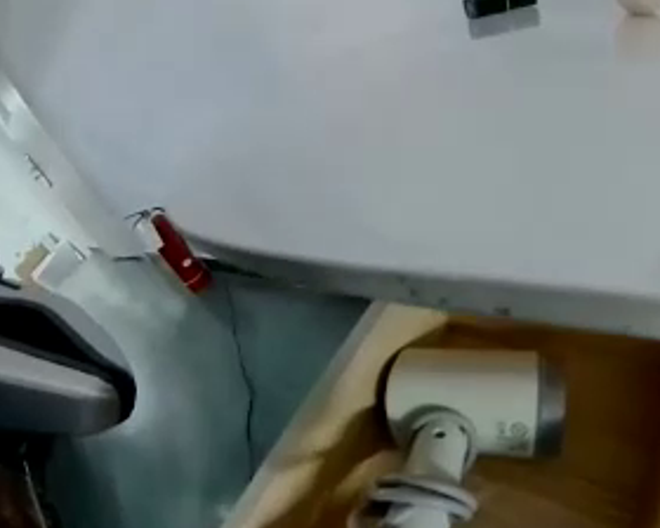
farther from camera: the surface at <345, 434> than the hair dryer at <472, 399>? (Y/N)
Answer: Y
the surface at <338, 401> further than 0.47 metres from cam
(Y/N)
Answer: N
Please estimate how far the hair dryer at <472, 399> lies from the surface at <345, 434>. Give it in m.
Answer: ~0.090 metres
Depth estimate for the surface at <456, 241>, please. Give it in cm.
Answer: Approximately 10.0 centimetres.
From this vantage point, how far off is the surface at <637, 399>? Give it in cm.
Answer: The surface at <637, 399> sits about 18.6 centimetres away.
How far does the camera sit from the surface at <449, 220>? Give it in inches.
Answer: The surface at <449, 220> sits about 4.3 inches away.
